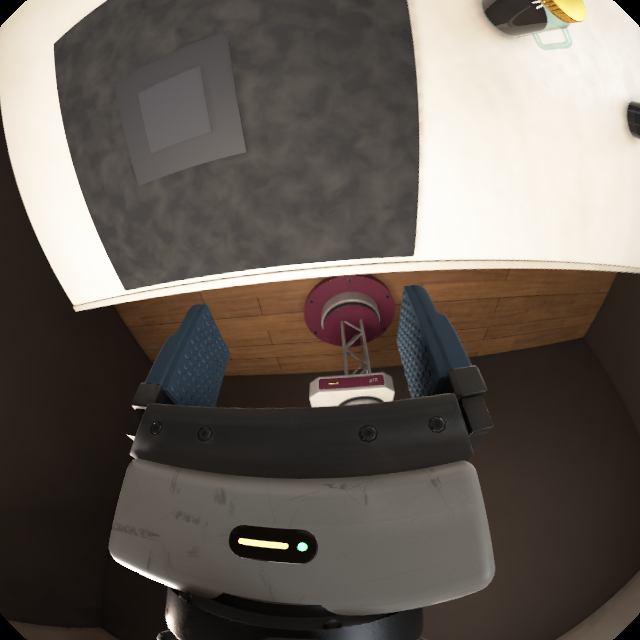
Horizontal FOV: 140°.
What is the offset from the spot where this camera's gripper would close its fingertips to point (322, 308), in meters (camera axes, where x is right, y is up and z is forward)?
(0.022, 0.070, 1.415)

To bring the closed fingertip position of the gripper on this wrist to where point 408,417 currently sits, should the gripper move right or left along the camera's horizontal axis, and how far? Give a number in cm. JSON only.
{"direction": "right", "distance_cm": 2.9}

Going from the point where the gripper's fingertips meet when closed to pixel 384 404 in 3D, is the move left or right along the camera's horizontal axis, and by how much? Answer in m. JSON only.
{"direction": "right", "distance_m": 0.024}

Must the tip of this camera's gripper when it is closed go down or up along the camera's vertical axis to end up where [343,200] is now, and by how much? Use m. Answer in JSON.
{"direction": "up", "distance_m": 0.181}

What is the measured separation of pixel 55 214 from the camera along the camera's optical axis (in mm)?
332

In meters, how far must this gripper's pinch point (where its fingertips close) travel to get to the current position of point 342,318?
1.322

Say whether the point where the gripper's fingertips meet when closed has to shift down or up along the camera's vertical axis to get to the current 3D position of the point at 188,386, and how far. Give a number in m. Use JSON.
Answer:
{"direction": "down", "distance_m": 0.026}

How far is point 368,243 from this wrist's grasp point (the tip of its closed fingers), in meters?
0.319

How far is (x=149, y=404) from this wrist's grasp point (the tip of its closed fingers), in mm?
82

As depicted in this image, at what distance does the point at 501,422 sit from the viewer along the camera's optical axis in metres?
1.453

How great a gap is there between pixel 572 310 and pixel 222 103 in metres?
2.769

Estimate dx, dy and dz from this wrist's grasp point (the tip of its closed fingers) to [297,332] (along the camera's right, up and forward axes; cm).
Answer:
(-14.3, -8.2, 161.0)

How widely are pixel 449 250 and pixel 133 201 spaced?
0.571 metres

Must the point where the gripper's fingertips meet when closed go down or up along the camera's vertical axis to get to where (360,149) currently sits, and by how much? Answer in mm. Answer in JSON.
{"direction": "up", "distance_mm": 241}

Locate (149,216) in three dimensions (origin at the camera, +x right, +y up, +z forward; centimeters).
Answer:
(-29.7, 18.0, 36.4)

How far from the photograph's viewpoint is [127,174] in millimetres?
307

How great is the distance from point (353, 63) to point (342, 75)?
2.5 centimetres

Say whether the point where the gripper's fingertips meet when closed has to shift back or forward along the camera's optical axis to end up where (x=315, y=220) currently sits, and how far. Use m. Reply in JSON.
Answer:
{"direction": "forward", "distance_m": 0.254}

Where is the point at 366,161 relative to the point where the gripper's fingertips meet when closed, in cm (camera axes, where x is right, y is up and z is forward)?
(7.3, 22.8, 19.1)

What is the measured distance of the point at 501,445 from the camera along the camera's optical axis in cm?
132.9
